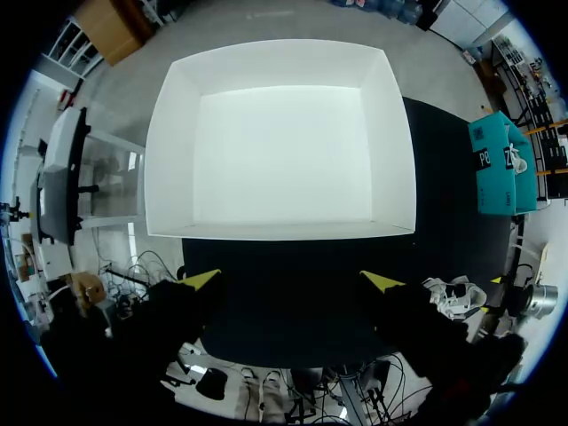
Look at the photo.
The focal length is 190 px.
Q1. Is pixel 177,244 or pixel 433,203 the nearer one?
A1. Pixel 433,203

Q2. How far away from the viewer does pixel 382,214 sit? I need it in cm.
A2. Approximately 30.6 centimetres

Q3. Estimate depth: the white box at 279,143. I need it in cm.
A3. Approximately 34.5 centimetres

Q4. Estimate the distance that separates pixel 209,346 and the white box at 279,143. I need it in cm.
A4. Approximately 52.9 centimetres

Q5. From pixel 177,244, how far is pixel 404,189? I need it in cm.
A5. Approximately 134.9 centimetres

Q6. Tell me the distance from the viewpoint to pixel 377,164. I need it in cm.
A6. Approximately 31.4 centimetres

